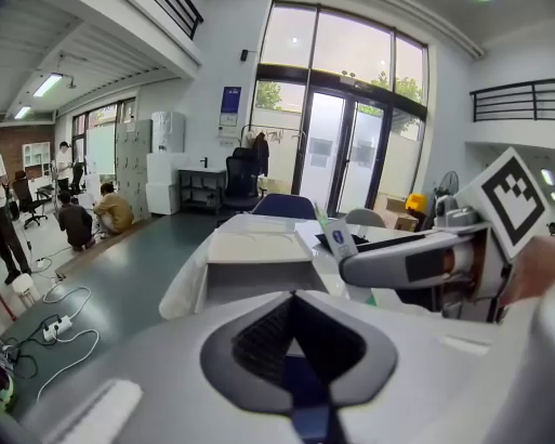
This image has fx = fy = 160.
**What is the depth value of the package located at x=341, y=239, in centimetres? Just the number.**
13

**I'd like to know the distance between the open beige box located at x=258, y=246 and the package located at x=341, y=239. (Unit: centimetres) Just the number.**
29

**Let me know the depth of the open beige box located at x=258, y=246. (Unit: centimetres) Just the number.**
40

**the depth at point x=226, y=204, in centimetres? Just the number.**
199

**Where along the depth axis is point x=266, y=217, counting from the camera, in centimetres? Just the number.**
82

